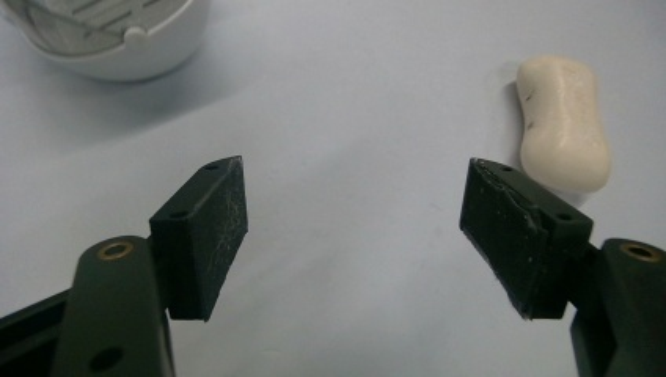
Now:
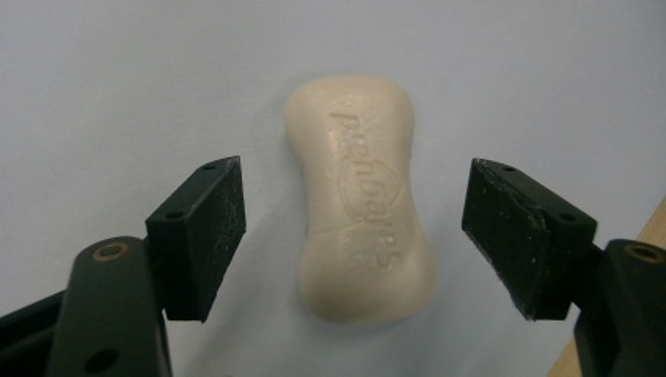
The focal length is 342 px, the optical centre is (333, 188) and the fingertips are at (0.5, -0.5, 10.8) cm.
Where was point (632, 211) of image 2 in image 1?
out of view
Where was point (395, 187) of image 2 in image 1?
[595, 111]
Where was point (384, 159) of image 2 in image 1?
[589, 96]
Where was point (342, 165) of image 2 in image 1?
[567, 92]
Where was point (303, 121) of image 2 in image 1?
[541, 68]
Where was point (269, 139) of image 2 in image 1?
[495, 87]
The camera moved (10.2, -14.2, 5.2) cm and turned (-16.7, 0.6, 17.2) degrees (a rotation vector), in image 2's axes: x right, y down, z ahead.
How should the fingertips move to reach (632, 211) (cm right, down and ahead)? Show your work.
In image 1: out of view, so can't triangulate
Estimated depth: about 16.3 cm
Right of the camera = (x - centre x) * depth / focal length = (632 - 333) * 16.3 / 342 = 14.3 cm
Down from the camera = (y - centre y) * depth / focal length = (211 - 188) * 16.3 / 342 = 1.1 cm
Offset = (right, down, depth) - fingertips = (14.3, 1.1, 16.3) - (0.5, -0.5, 10.8) = (13.8, 1.6, 5.5) cm
Between the fingers? no
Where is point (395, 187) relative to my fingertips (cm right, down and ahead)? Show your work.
In image 1: (595, 111)
Lens distortion: small
Without the rotation = (595, 111) rotated by (16.7, -0.6, -17.2) degrees = (574, -92)
Disparity in y = -92 - 187 = -279 px
Pixels from centre = -92 - 188 = -280 px
Depth = (focal length * move down - pixels from centre * move ahead) / disparity = (342 * (-14.2) - (-280) * 5.2) / (-279) = (-4856.4 - (-1456)) / (-279) = -3400.4 / (-279) = 12.2 cm
Right of the camera = (x - centre x) * depth / focal length = (395 - 333) * 12.2 / 342 = 2.2 cm
Down from the camera = (y - centre y) * depth / focal length = (187 - 188) * 12.2 / 342 = 0.0 cm
Offset = (right, down, depth) - fingertips = (2.2, 0.0, 12.2) - (0.5, -0.5, 10.8) = (1.7, 0.5, 1.4) cm
Between the fingers? maybe
